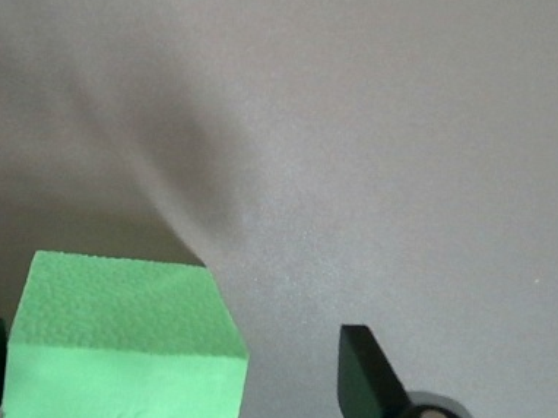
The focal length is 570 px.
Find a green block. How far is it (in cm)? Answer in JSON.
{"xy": [127, 358], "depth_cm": 13.3}
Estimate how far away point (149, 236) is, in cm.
19.5
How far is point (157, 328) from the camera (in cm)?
14.7
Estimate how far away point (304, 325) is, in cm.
21.2
